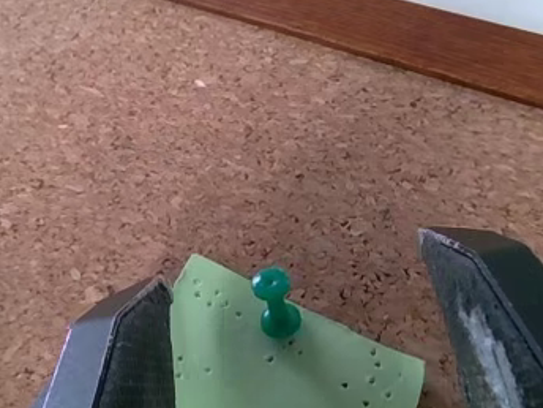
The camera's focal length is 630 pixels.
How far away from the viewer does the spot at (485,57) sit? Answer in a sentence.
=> The distance between the lens and the spot at (485,57) is 15.6cm.
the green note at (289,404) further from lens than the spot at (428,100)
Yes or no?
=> No
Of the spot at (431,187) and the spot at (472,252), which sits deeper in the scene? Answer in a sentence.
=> For the spot at (431,187) versus the spot at (472,252), the deeper object is the spot at (431,187).
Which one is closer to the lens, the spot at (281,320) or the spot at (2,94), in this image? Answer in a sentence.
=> Measured from the camera, the closer of the spot at (281,320) and the spot at (2,94) is the spot at (281,320).
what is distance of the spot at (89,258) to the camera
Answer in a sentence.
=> From the lens, the spot at (89,258) is about 13.6cm away.
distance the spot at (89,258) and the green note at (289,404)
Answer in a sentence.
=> The segment joining the spot at (89,258) and the green note at (289,404) has a length of 5.5cm.
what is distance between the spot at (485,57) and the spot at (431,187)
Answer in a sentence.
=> In the real scene, the spot at (485,57) and the spot at (431,187) are separated by 3.9cm, point to point.
